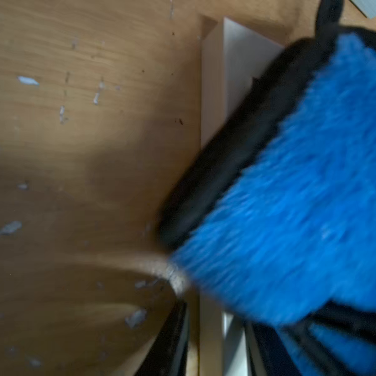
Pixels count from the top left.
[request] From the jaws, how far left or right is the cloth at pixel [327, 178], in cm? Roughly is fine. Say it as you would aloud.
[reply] Right by three centimetres.
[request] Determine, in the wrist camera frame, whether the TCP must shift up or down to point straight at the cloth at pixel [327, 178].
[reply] Up.
